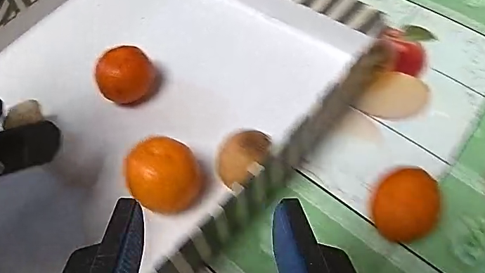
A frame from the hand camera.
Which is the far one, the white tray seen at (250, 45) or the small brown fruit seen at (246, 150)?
the white tray

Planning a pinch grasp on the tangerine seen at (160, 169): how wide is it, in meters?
0.031 m

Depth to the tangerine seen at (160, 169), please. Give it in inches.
6.9 in

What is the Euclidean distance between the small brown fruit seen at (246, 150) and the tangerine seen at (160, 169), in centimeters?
3.6 cm

